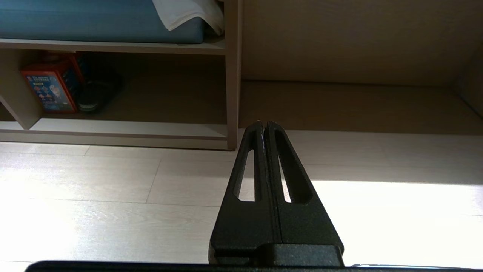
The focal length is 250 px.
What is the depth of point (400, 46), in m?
1.177
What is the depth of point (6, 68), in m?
0.845
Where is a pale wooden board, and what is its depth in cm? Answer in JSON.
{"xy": [307, 106], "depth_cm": 119.1}
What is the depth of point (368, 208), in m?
0.817
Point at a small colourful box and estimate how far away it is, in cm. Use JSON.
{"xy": [51, 78], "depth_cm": 90.1}
